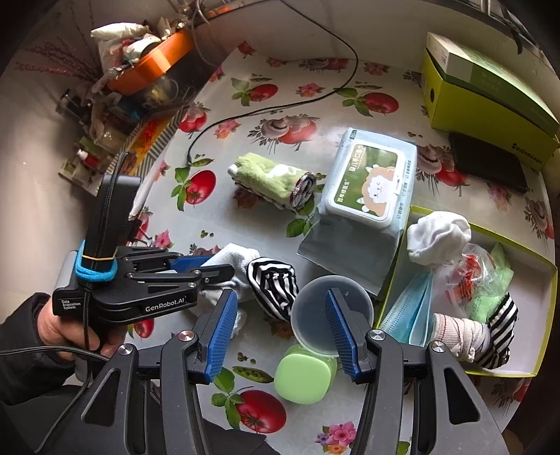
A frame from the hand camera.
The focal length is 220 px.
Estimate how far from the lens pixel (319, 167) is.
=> about 28.7 centimeters
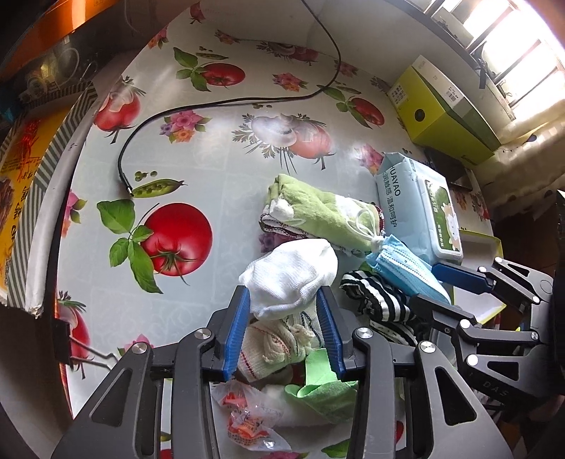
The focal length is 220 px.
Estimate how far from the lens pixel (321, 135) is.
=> about 25.7 centimeters
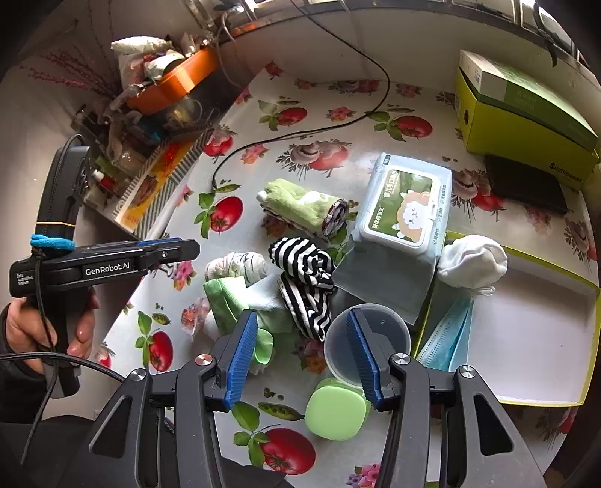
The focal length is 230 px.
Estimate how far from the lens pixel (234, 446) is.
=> about 21.0 centimeters
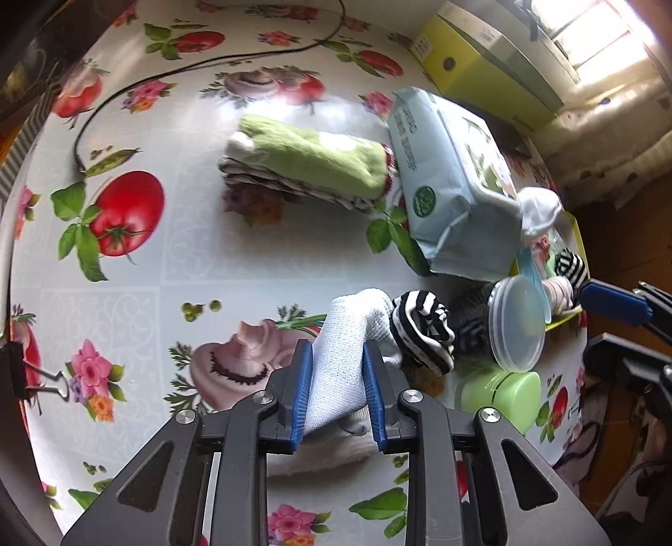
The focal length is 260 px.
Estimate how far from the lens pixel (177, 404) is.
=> about 12.6 centimeters
